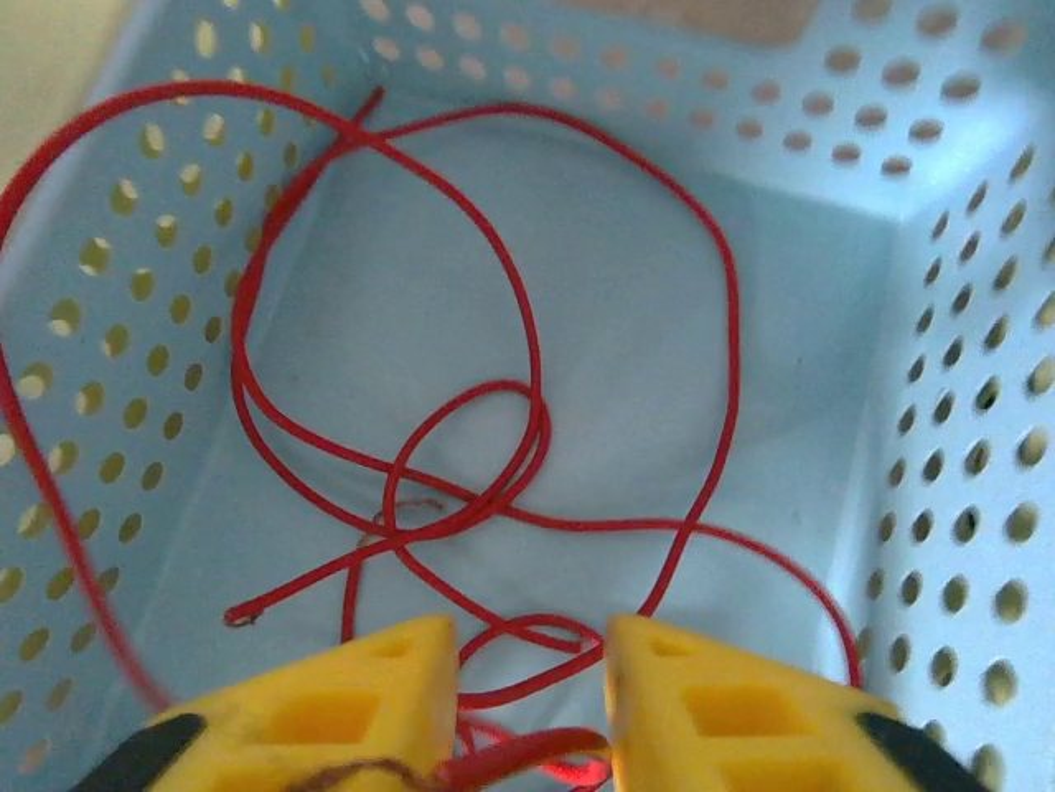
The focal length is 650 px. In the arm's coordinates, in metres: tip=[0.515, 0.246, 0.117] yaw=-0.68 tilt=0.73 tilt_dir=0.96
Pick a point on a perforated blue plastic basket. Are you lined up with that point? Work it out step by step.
Perforated blue plastic basket: pixel (975, 495)
Spot straight below the gripper: (551, 618)
Offset right in the image: about 0.093 m
Offset up in the image: about 0.026 m
Image right, in the arm's axes = (cos(yaw), sin(yaw)) = (cos(-0.68), sin(-0.68)) = (0.778, -0.629)
Image up, in the arm's axes = (-sin(yaw), cos(yaw)) = (0.629, 0.778)
Move = offset right * image right + offset up * image up = 0.093 * (0.778, -0.629) + 0.026 * (0.629, 0.778) = (0.089, -0.038) m
New position = tip + move = (0.515, 0.246) + (0.089, -0.038) = (0.604, 0.208) m
Length of the move = sqrt(0.089^2 + (-0.038)^2) = 0.097 m
Lined up (within 0.02 m)? 0.097 >= 0.02, so no
